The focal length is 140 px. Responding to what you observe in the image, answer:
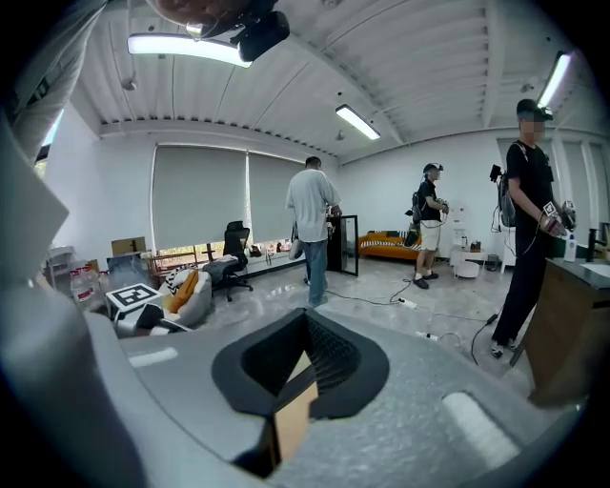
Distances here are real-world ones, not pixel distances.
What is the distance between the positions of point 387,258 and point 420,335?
2.45 m

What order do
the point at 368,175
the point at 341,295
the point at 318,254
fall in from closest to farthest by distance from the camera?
the point at 318,254 → the point at 341,295 → the point at 368,175

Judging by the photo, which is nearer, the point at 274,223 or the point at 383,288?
the point at 383,288

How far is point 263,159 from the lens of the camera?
2802 millimetres

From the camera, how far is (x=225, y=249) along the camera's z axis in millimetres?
2286

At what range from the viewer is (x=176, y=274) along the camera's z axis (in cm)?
140.3

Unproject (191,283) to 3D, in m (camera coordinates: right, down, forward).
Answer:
(-1.212, 0.475, 1.250)

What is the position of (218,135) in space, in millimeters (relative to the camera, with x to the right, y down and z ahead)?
(-1566, -1853, 2030)

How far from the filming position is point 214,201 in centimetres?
229.5

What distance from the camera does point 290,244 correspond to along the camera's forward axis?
3.24 meters

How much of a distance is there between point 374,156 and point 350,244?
259.1 cm

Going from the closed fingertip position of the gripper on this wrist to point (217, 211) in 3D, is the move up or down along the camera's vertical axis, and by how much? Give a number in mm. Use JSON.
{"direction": "up", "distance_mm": 550}

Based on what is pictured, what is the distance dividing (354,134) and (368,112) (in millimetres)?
791

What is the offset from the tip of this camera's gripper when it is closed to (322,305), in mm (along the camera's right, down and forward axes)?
(200, 714, 1451)

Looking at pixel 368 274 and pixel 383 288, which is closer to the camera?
pixel 383 288

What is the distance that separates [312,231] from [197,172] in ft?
7.61

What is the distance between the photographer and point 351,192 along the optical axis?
3901 mm

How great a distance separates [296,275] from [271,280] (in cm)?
47.1

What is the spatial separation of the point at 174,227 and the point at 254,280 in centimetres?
164.0

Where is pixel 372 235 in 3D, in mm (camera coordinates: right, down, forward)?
(1639, -69, 3370)

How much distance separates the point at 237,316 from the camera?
137.8 cm

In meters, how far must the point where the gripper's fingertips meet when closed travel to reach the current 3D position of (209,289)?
1.77

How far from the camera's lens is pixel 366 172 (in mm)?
3469

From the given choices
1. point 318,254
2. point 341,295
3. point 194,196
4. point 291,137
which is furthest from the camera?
point 291,137

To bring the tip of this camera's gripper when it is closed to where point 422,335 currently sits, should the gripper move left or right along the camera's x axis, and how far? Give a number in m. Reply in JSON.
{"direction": "right", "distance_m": 0.945}

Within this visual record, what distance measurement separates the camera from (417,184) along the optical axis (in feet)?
8.48

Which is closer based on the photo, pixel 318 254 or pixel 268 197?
pixel 318 254
